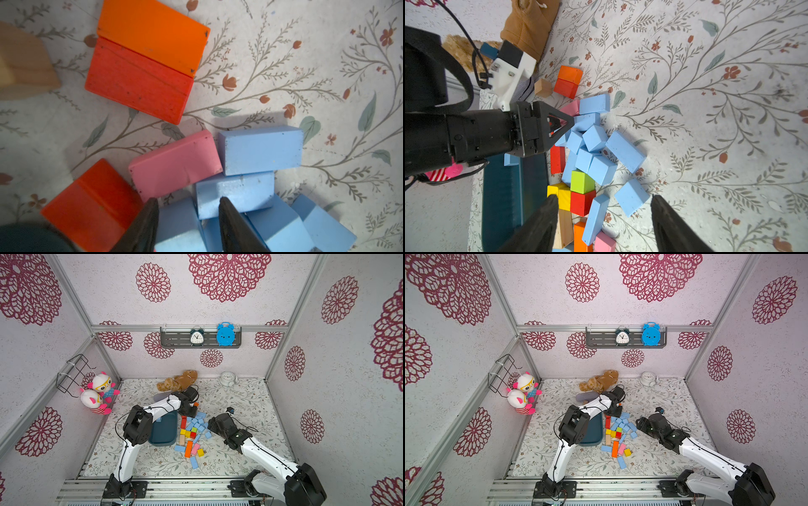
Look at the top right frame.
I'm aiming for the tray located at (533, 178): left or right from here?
Left

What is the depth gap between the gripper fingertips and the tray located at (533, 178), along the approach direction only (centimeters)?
12.7 cm

